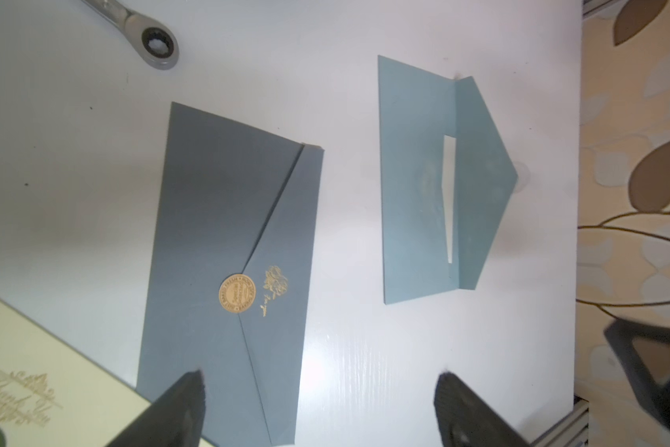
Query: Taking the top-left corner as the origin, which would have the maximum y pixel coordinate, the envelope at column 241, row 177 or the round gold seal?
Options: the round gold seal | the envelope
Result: the round gold seal
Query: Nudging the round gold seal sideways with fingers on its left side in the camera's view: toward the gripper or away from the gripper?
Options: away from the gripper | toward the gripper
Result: toward the gripper
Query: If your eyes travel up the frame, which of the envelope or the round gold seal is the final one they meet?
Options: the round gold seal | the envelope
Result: the envelope
